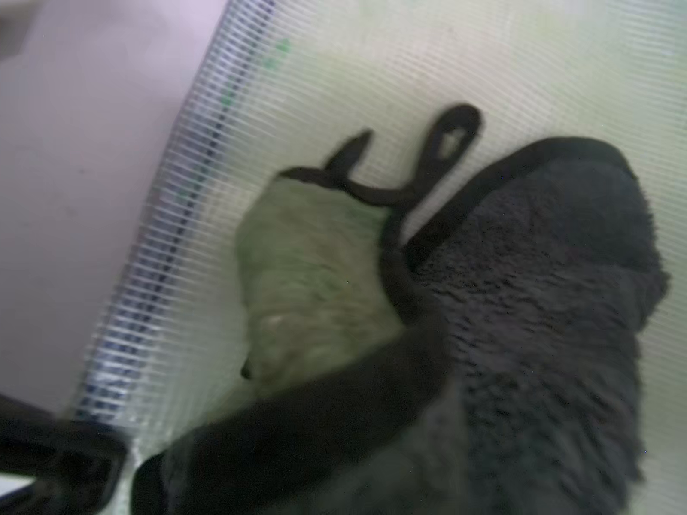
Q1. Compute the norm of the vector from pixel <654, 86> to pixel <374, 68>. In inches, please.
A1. 4.7

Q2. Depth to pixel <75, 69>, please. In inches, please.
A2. 3.5

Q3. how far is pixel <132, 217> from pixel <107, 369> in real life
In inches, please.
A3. 1.8

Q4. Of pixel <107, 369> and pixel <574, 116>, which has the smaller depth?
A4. pixel <107, 369>

